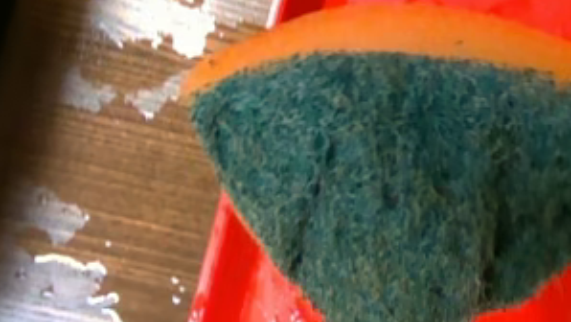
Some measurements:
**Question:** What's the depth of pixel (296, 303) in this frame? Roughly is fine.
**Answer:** 21 cm

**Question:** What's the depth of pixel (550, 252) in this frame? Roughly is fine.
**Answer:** 8 cm

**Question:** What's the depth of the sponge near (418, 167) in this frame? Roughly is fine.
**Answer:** 7 cm

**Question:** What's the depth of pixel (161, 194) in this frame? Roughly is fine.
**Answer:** 21 cm

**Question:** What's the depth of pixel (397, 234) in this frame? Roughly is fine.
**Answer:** 8 cm

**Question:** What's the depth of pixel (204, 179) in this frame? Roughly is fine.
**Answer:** 21 cm

